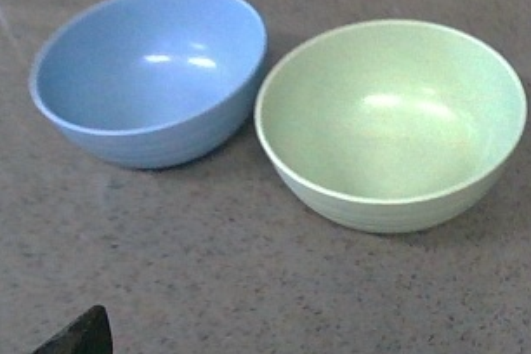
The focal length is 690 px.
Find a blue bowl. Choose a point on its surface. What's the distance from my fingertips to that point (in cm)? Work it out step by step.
Where the fingertips would meet: pixel (381, 326), depth ≈ 10.0 cm
Blue bowl: pixel (146, 80), depth ≈ 43.6 cm
Forward = object depth - fingertip depth = 43.6 - 10.0 = 33.6 cm
Right of the fingertips ≈ -12.2 cm
Down from the fingertips ≈ -8.0 cm
Distance = √(forward² + right² + down²) = √(33.6² + (-12.2)² + (-8.0)²) = 36.6 cm
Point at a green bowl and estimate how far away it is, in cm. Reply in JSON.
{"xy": [389, 120], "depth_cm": 39.9}
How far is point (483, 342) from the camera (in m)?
0.31
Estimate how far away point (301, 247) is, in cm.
35.4
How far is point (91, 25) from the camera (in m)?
0.42
